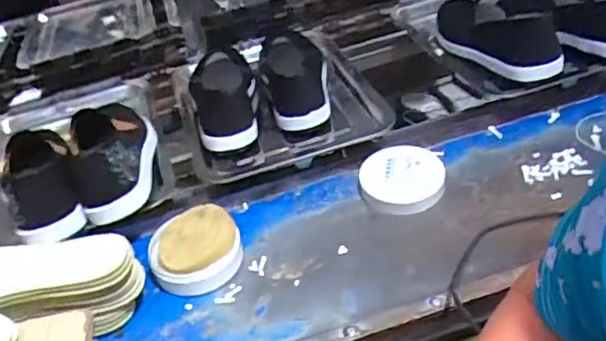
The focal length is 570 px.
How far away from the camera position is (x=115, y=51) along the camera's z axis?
48.00 inches

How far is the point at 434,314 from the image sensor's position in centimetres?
57.6

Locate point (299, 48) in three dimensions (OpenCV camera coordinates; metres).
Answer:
(-0.006, -0.190, 0.893)

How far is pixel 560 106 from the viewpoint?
2.554 ft

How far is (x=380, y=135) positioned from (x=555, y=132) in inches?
9.34

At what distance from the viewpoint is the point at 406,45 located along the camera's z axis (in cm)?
106.8

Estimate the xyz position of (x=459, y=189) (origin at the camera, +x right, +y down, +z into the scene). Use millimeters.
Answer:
(194, 24, 715)

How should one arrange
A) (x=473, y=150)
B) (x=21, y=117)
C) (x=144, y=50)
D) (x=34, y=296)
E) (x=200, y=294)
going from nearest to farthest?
(x=34, y=296)
(x=200, y=294)
(x=473, y=150)
(x=21, y=117)
(x=144, y=50)

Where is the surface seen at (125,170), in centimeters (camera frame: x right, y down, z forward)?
(-20.6, 0.0, 66.5)

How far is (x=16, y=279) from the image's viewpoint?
62.8 cm

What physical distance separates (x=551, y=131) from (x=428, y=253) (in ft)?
0.885

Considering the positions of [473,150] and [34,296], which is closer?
[34,296]

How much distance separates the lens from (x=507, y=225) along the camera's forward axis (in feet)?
2.143

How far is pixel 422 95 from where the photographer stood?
5.818 ft

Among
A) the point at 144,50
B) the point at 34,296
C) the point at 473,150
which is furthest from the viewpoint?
the point at 144,50

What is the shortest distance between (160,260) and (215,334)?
0.115m

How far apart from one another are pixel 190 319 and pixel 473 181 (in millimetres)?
380

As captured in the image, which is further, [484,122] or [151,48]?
[151,48]

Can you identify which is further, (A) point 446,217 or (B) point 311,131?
(B) point 311,131

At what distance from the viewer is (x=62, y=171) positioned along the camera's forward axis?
0.665 m

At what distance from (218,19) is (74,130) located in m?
0.654

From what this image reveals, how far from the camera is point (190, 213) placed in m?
0.693

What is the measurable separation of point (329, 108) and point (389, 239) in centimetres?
23.3
